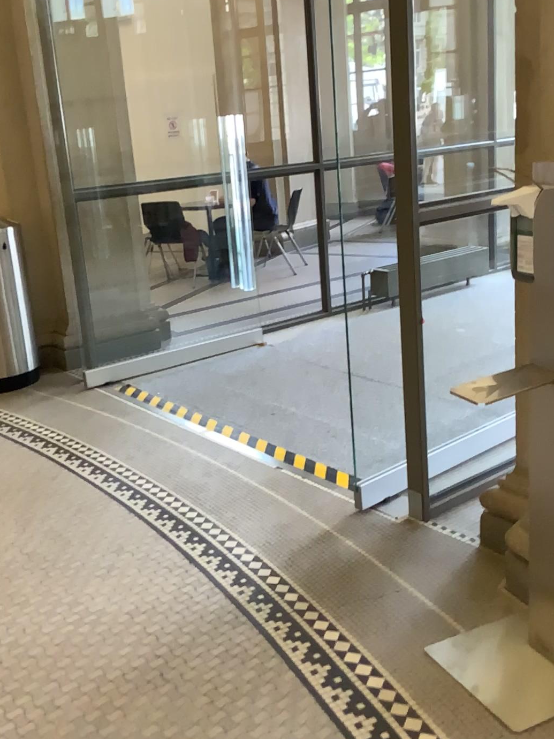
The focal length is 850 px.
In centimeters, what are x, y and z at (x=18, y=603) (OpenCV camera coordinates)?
(-85, 77, 286)

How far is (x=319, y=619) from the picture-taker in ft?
8.66

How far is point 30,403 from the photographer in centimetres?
495

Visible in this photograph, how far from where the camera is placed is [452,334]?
196 inches

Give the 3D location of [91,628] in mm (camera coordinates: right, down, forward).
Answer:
(-580, 805, 2695)

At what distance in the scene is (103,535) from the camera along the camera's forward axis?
3285mm

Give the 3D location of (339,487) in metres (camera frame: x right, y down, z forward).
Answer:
(0.26, 0.49, 3.54)

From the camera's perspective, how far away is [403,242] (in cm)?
292

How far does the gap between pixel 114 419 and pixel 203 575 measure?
70.3 inches

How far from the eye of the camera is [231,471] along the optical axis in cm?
379

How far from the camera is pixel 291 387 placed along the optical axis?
4841 millimetres

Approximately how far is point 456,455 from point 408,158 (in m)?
1.42

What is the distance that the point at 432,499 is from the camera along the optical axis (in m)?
3.33

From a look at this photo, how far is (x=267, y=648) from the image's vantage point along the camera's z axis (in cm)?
253

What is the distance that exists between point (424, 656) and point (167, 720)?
73cm
